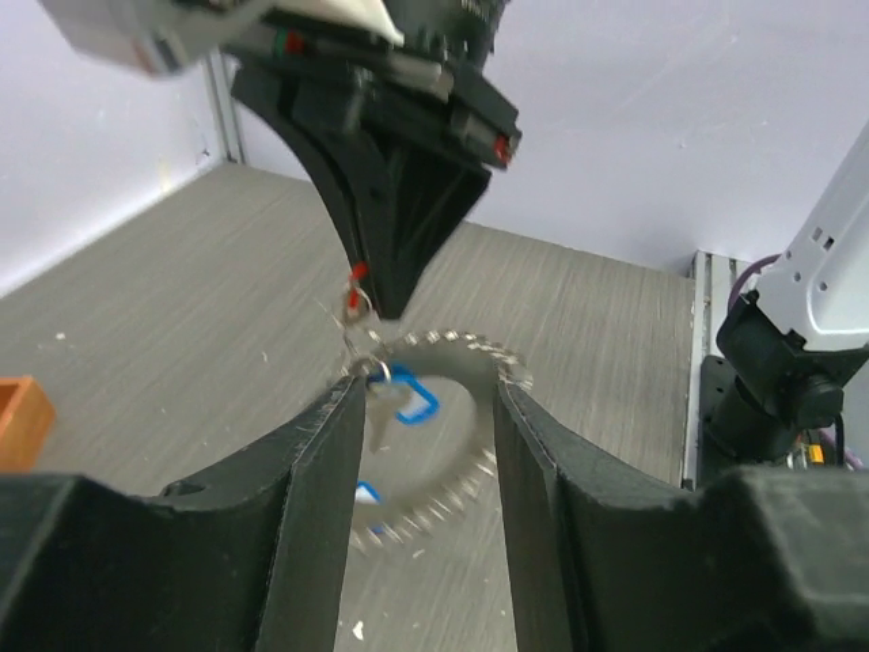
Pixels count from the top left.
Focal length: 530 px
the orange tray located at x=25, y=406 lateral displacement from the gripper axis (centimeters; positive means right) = -32.5
